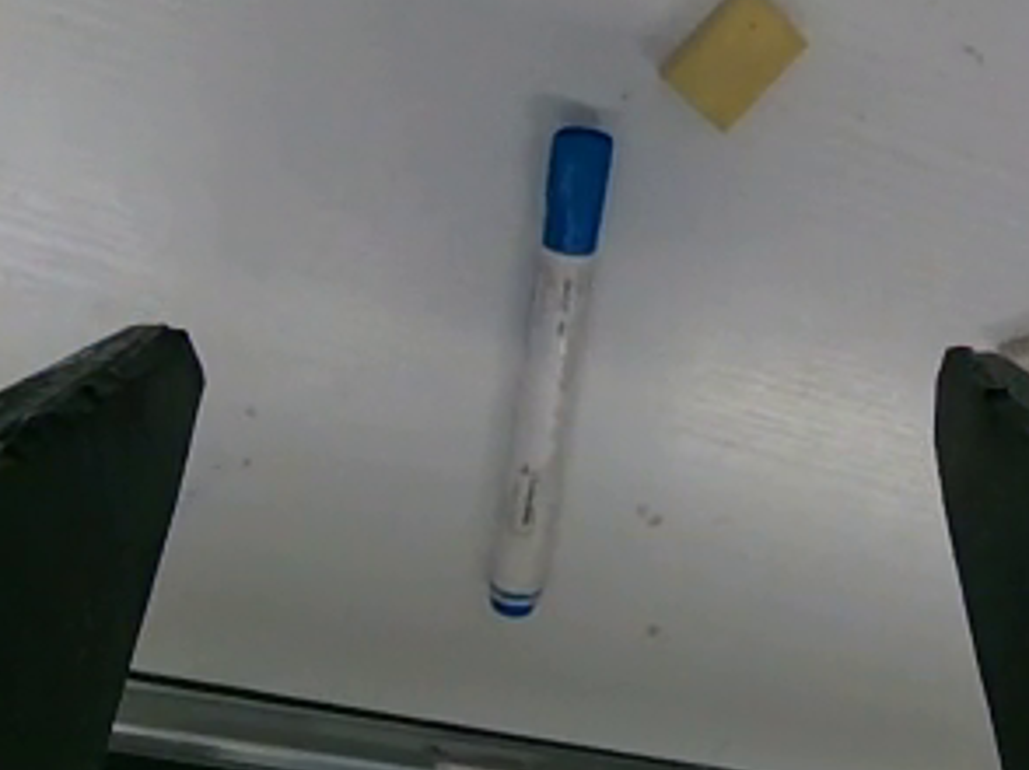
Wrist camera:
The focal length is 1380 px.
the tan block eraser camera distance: 347 millimeters
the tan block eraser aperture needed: 24 millimeters
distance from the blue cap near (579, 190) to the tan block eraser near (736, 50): 53 millimeters
